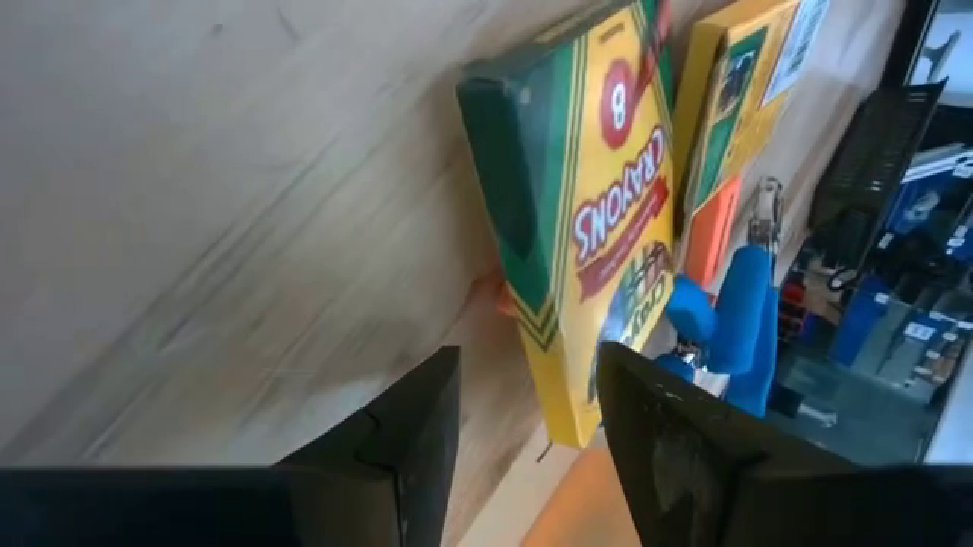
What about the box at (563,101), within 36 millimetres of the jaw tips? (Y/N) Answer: N
